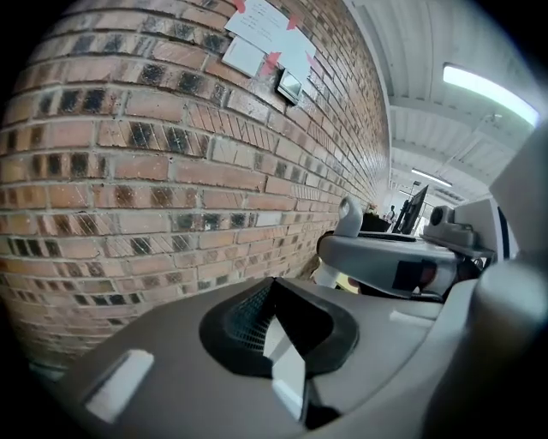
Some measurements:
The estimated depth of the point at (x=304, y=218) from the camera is 63.6 centimetres.
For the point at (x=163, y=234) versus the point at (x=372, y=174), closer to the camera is the point at (x=163, y=234).
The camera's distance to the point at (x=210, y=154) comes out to 25.7 centimetres.
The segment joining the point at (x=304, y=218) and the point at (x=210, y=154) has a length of 50.0 centimetres.
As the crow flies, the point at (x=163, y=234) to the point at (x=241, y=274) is 33.9 centimetres.
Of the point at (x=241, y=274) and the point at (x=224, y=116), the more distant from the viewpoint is the point at (x=241, y=274).
